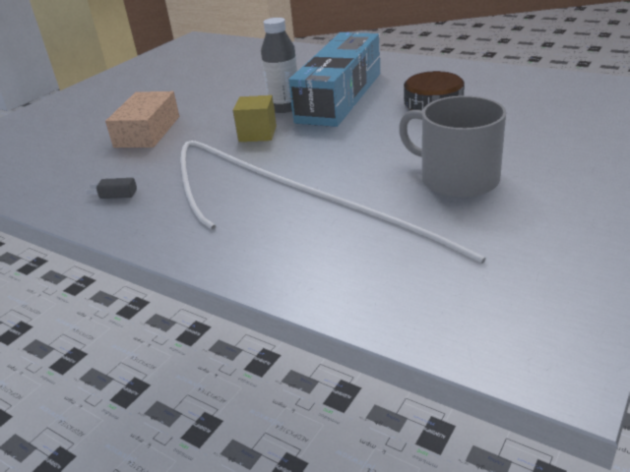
Operator: What's the distance between the mug at pixel [459, 149] and pixel [629, 280]? Answer in inches. Reply in plain English.
Robot: distance from the mug at pixel [459, 149] to pixel [629, 280] is roughly 8.3 inches
Operator: Work out how much farther pixel [137, 101] lies from the camera than the plug at pixel [113, 188] does. Answer in inches. Reply in plain English.
Robot: Taking the plug at pixel [113, 188] as the reference, pixel [137, 101] is farther away by 6.2 inches.
Operator: So is pixel [629, 280] further from the camera than 30 inches, would you say? Yes or no?
Robot: No
Operator: Is the box at pixel [335, 79] more distant from the camera than 23 inches? Yes or no?
Robot: Yes
